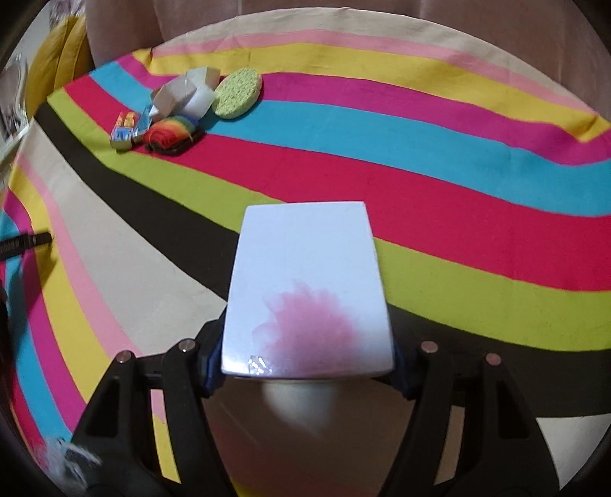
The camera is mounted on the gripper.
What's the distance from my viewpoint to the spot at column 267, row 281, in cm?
The camera is 9.8 centimetres from the spot at column 267, row 281.
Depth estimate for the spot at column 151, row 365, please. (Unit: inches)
Approximately 2.5 inches.
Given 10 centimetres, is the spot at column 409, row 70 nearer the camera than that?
no
